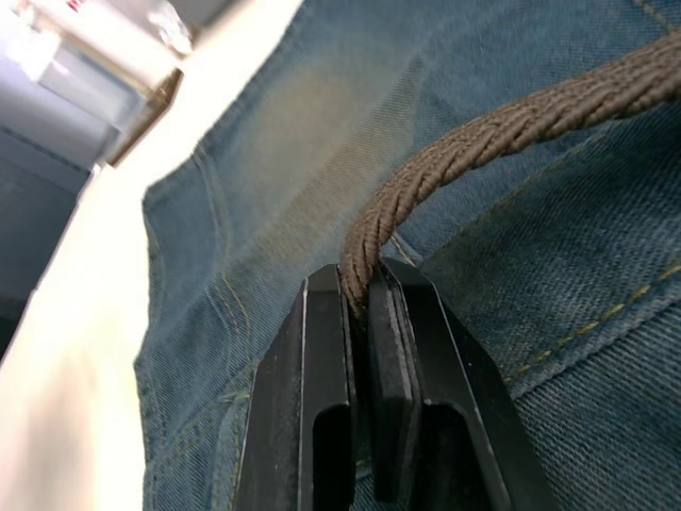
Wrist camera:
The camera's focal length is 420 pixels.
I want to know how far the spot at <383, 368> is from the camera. It's roughly 2.4 inches from the lens.
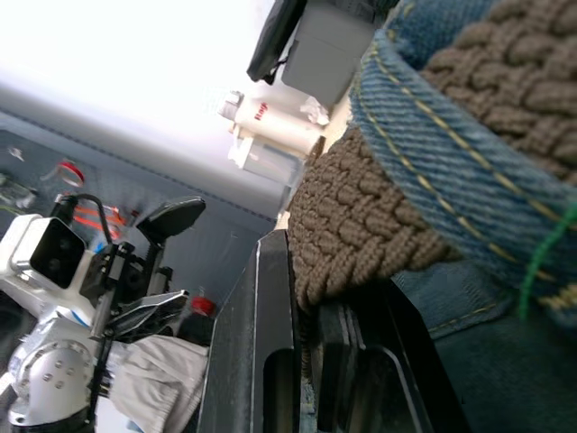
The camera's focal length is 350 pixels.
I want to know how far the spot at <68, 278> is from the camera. It's roughly 9.9 inches from the lens.
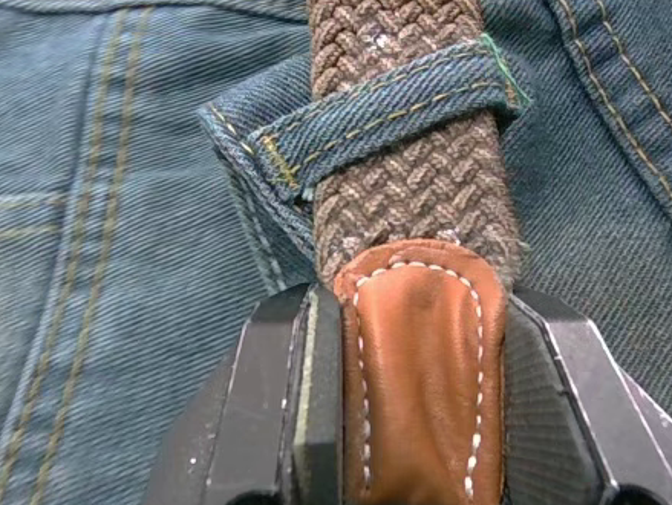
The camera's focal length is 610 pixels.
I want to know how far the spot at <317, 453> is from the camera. It's roughly 2.4 inches from the lens.
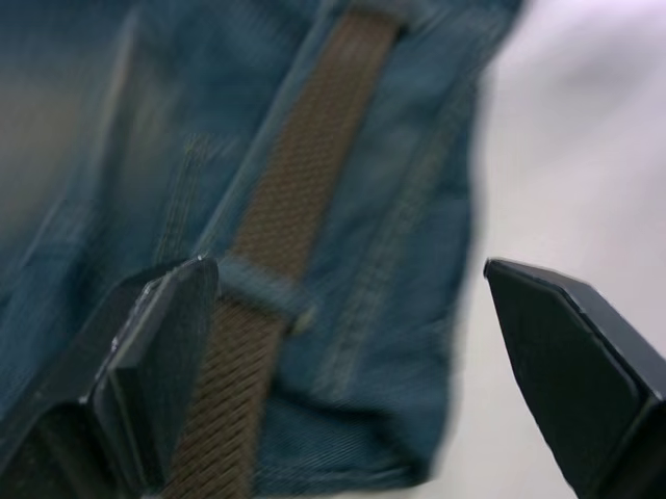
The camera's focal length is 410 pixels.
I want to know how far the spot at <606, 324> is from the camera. It's roughly 2.6 inches from the lens.
